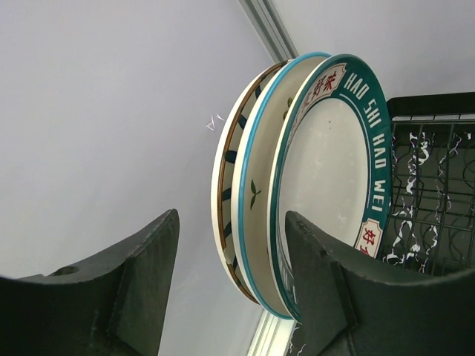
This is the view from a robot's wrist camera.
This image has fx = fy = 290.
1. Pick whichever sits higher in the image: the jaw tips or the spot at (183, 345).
In the image, the jaw tips appear higher than the spot at (183, 345).
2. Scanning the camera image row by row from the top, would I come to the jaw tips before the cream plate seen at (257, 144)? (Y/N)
N.
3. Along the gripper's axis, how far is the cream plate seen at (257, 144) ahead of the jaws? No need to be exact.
About 4 cm along the axis.
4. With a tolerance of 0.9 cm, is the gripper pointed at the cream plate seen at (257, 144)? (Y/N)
N
